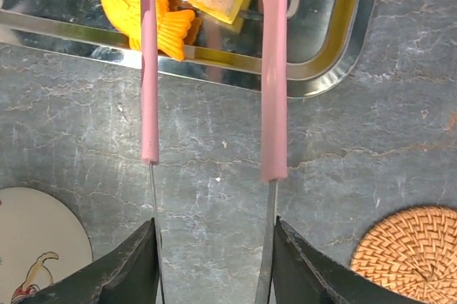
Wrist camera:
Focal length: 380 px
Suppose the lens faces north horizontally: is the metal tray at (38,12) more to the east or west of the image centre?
west
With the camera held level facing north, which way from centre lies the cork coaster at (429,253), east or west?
east
